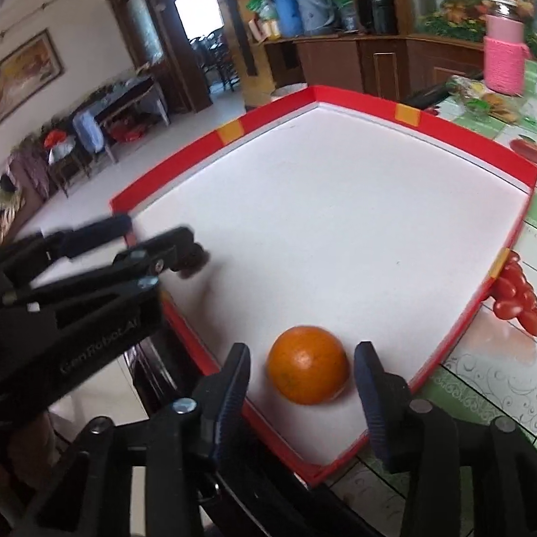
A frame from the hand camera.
the orange vs the red-rimmed white tray nearer: the orange
the orange real width: 3.3 centimetres
true distance the red-rimmed white tray at (514, 168) to the orange at (307, 364): 22.6 centimetres
